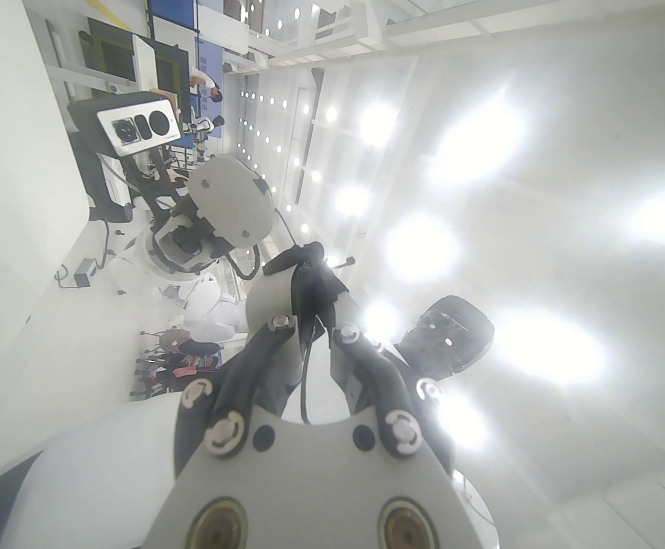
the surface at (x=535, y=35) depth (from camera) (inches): 106.6
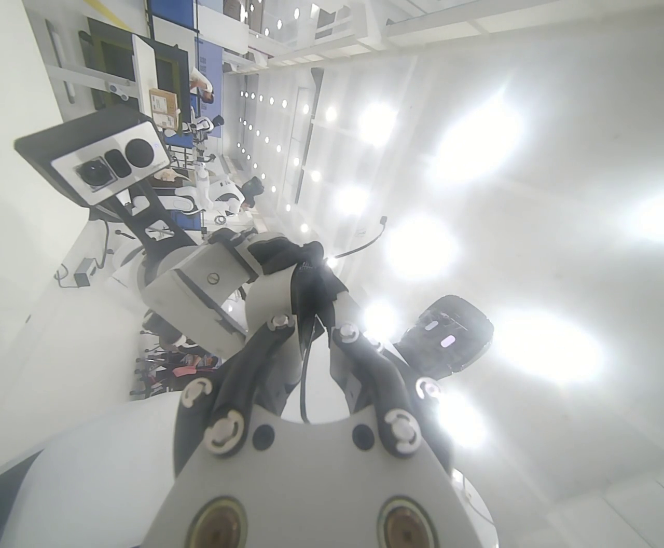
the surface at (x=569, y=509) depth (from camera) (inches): 100.7
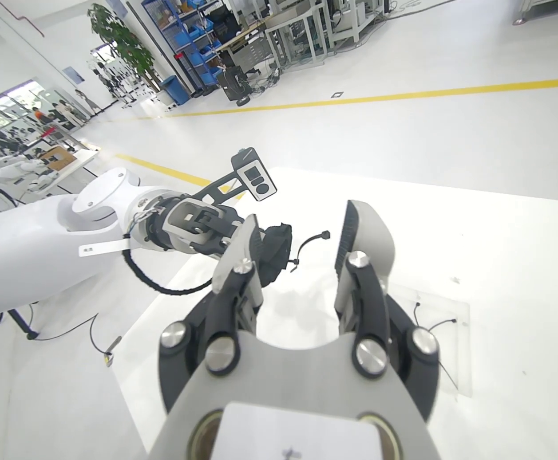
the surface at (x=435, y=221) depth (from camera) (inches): 13.1
